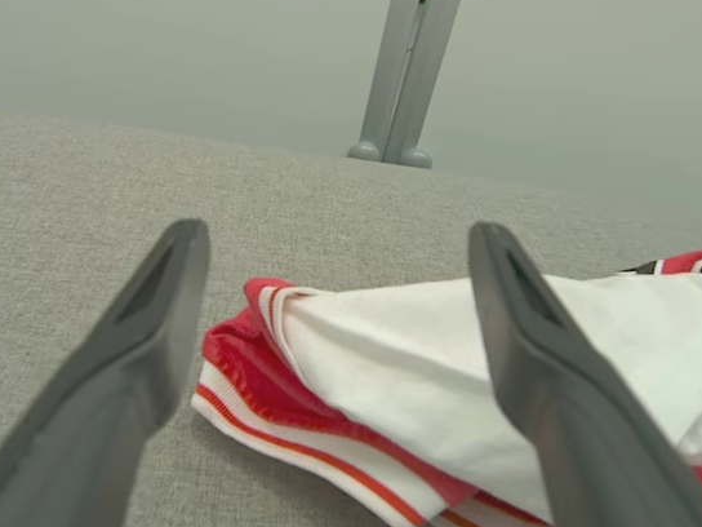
Question: Quick sanity check: the spot at (79, 304) more than 50 cm out from the camera? Write 1 for yes and 0 for no.
Answer: 0

Question: What's the z-distance of the spot at (609, 246) from the camera? Give it in centimeters.
Answer: 39.3

Question: Work out how far the spot at (220, 444) is from the camera's viewpoint. Give it in centimeters.
Answer: 22.1

Question: Say the depth of the spot at (408, 483). Give it in centimeters.
Answer: 19.0

Question: Camera-to-spot at (701, 404) range? Give it in centimeters.
Answer: 18.1

Question: how far away is the spot at (9, 163) from the camera in this shot
Give it in centimeters.
Answer: 33.9

Question: Camera-to-spot at (630, 41) range? Give it in centimeters.
Answer: 72.1

